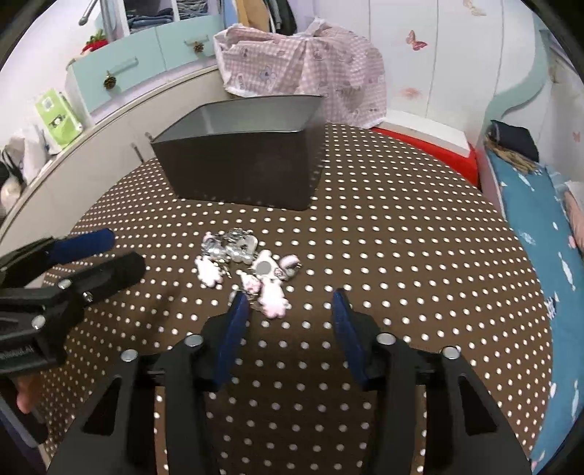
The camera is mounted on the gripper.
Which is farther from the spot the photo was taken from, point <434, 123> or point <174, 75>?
That's point <434, 123>.

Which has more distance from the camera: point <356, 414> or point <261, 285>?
Point <261, 285> is further.

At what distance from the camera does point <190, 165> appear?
Depth: 0.174 m.

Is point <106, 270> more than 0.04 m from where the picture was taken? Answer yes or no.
yes

